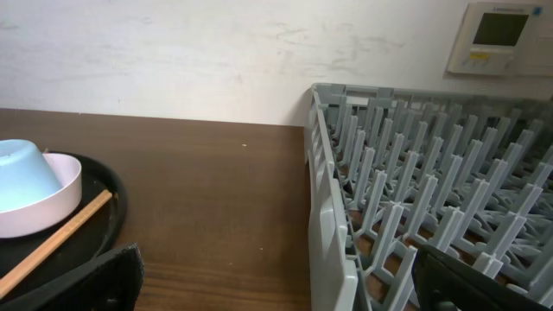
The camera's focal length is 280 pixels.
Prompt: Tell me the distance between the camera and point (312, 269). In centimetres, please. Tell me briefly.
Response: Approximately 28.2 cm.

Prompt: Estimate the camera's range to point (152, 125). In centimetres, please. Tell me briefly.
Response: Close to 59.0 cm.

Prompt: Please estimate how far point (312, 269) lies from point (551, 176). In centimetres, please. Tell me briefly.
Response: Roughly 45.3 cm.

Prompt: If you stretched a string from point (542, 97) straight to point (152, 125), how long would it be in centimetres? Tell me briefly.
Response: Around 82.1 cm, point to point.

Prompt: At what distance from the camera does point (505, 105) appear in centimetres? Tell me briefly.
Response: Somewhere near 52.9 cm.

